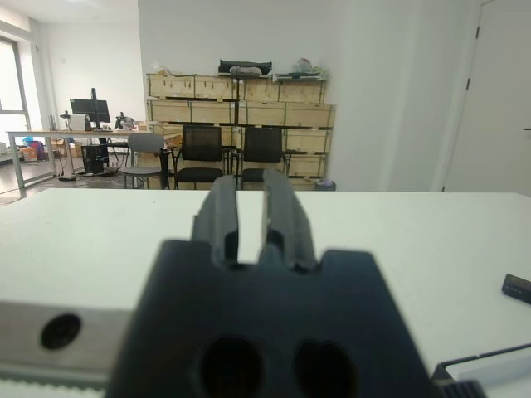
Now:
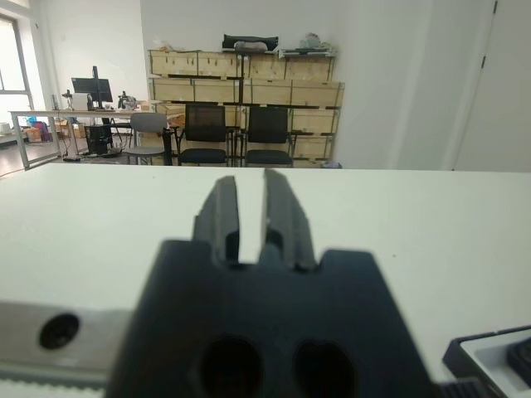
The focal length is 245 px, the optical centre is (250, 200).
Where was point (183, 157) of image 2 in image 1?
[180, 177]
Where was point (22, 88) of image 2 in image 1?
[20, 108]
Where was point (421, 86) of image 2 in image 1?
[409, 108]
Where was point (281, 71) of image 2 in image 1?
[275, 94]
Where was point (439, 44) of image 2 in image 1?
[424, 68]
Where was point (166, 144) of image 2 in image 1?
[163, 164]
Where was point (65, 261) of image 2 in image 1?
[70, 291]
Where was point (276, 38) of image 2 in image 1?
[270, 63]
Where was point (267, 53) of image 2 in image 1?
[261, 77]
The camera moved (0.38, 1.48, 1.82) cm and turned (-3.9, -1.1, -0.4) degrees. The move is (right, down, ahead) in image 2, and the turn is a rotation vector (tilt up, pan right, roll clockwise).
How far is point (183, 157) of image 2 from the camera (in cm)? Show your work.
Same point in image 1: (180, 177)
Lens distortion: small
Corrected for the turn = (180, 177) rotated by (3.9, 1.1, 0.4) degrees = (185, 160)
Disparity in y = 160 - 157 = 3 px, too small to triangulate
Estimated depth ~ 248.6 cm
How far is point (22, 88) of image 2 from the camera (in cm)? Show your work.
Same point in image 1: (20, 108)
Lens distortion: too large to triangulate
Estimated depth ~ 370.6 cm
